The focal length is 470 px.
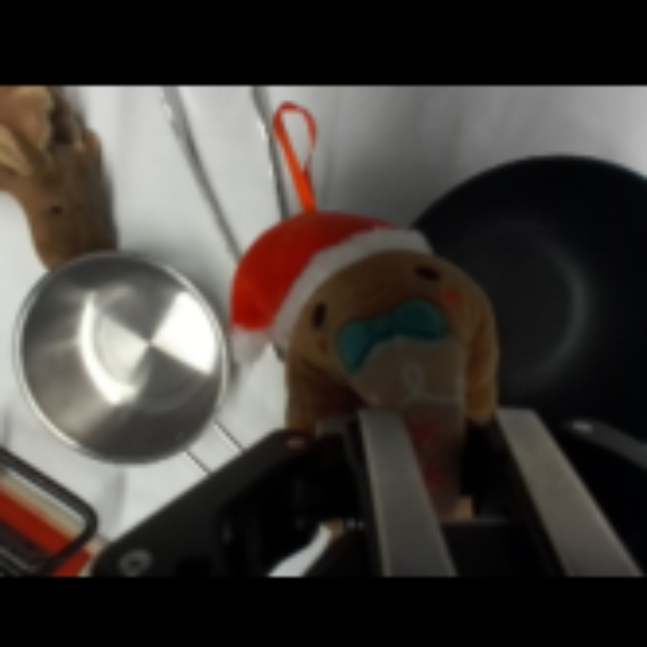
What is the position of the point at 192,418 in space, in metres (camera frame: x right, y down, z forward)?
(-0.085, 0.062, 0.301)

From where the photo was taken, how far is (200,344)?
1.048 feet

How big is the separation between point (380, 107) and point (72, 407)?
0.273 meters

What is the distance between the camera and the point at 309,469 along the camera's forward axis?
109mm

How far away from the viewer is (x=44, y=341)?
0.943ft

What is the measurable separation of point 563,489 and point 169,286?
266 mm

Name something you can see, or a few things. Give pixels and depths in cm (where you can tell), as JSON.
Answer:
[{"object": "black bowl", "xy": [586, 286], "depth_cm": 30.1}, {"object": "gingerbread plush", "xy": [387, 329]}, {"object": "shiny silver pot", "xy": [122, 356], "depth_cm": 32.2}]

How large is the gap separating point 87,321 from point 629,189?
12.84 inches

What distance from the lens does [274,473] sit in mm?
100

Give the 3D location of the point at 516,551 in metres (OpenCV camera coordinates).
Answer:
(0.033, 0.040, 0.082)

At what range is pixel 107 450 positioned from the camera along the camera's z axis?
289mm

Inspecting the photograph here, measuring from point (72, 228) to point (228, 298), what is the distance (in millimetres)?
102

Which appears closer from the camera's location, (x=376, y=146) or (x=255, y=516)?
(x=255, y=516)

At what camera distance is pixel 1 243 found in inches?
12.28

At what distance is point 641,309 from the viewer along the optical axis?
28.0cm

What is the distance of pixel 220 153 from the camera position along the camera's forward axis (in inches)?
11.76

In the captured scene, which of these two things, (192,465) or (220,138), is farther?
(192,465)

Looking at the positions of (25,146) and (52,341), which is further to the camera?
(52,341)
